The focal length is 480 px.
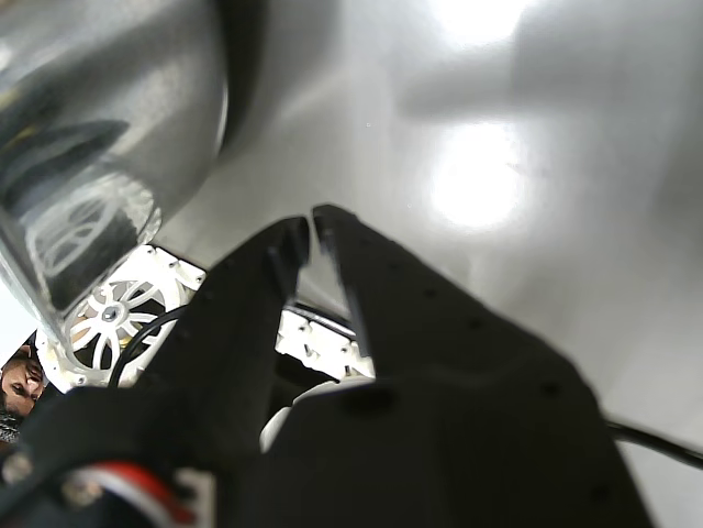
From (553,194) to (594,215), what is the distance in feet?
0.04

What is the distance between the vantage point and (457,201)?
5.58 inches

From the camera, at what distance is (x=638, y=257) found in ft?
0.37

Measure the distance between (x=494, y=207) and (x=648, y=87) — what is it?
6.4cm

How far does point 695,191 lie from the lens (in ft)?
0.29

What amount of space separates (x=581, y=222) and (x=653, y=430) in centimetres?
11.0

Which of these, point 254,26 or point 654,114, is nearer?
point 654,114

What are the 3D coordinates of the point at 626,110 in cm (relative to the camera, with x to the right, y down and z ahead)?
(6.7, -3.7, 8.9)

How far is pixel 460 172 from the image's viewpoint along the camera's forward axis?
133mm

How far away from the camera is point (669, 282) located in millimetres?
110

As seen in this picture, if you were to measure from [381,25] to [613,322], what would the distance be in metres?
0.12

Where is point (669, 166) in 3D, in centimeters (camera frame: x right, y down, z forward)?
(8.1, -2.5, 9.0)

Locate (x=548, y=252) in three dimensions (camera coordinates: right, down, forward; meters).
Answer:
(0.063, -0.004, 0.133)

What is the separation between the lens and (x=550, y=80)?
0.10 metres

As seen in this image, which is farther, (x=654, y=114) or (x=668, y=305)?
(x=668, y=305)

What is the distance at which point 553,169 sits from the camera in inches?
4.48

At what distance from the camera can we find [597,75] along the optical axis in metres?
0.09

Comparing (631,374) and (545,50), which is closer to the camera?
(545,50)

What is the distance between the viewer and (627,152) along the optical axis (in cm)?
9.6

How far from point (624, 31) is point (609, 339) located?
10.4cm

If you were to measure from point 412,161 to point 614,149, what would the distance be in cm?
6.3
